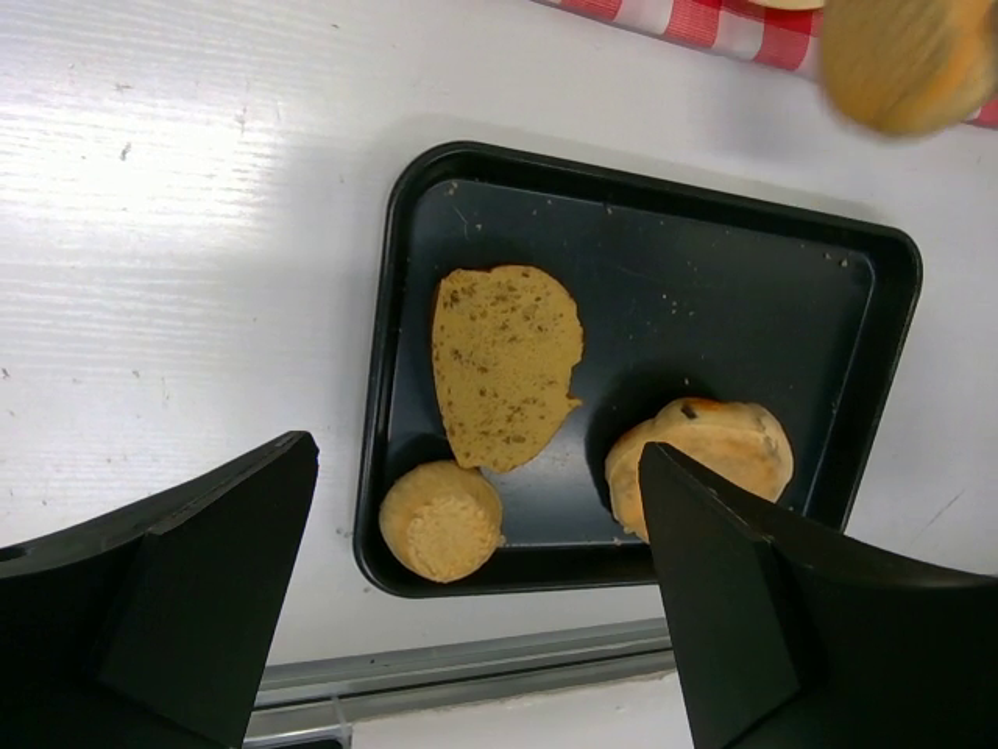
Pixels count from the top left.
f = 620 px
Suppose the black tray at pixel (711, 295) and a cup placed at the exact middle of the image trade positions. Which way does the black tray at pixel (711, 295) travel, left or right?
Left

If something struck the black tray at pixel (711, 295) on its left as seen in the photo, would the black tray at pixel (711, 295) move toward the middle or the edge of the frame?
The edge

